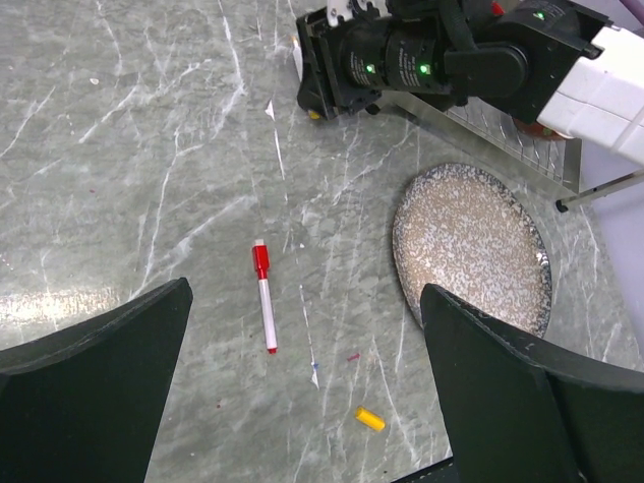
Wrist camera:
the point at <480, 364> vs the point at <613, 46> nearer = point at <480, 364>
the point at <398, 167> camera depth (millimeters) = 524
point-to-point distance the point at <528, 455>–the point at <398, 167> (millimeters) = 476
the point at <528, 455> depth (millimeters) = 72
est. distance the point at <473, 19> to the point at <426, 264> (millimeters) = 279
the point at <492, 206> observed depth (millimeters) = 572
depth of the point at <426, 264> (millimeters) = 489
